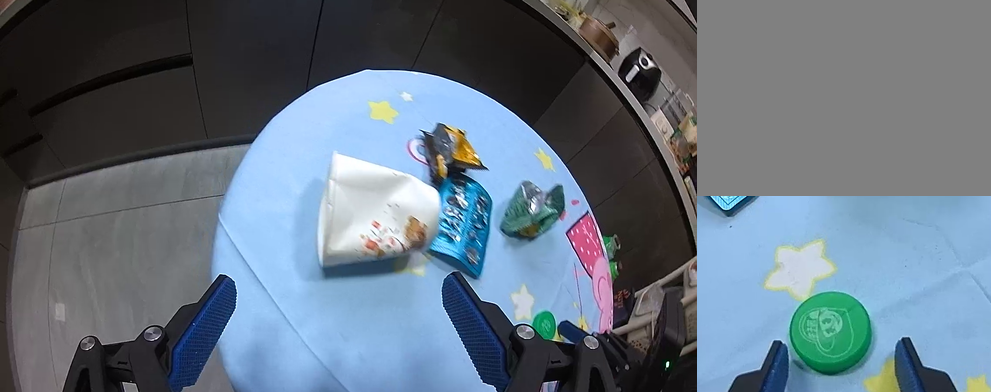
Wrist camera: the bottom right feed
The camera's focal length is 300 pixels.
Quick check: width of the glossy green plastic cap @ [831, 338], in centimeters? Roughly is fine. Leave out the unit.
4
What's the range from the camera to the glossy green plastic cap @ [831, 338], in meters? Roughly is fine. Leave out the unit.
0.13
